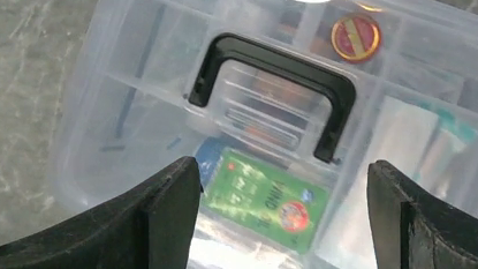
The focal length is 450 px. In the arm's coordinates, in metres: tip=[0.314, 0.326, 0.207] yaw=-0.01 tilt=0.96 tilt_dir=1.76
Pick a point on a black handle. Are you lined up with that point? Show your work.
Black handle: at (226, 47)
Spot straight below the gripper: (329, 157)
Offset right in the picture ~ -0.052 m
Offset up in the picture ~ 0.052 m
Picture right, in the arm's axes = (cos(yaw), sin(yaw)) = (cos(-0.01), sin(-0.01)) = (1.000, -0.010)
Picture up, in the arm's axes = (-sin(yaw), cos(yaw)) = (0.010, 1.000)
Move = offset right * picture right + offset up * picture up = -0.052 * (1.000, -0.010) + 0.052 * (0.010, 1.000) = (-0.051, 0.053) m
New position = tip + move = (0.314, 0.326) + (-0.051, 0.053) = (0.263, 0.379) m
Length of the move = sqrt((-0.051)**2 + 0.053**2) = 0.074 m
Lined up (within 0.02 m)? 0.074 >= 0.02, so no
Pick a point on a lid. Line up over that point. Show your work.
Lid: at (277, 67)
Spot straight below the gripper: (329, 157)
Offset right in the picture ~ -0.024 m
Offset up in the picture ~ 0.042 m
Picture right, in the arm's axes = (cos(yaw), sin(yaw)) = (cos(-0.01), sin(-0.01)) = (1.000, -0.010)
Picture up, in the arm's axes = (-sin(yaw), cos(yaw)) = (0.010, 1.000)
Move = offset right * picture right + offset up * picture up = -0.024 * (1.000, -0.010) + 0.042 * (0.010, 1.000) = (-0.024, 0.042) m
New position = tip + move = (0.314, 0.326) + (-0.024, 0.042) = (0.290, 0.368) m
Length of the move = sqrt((-0.024)**2 + 0.042**2) = 0.048 m
Already lined up (within 0.02 m)? 0.048 >= 0.02, so no
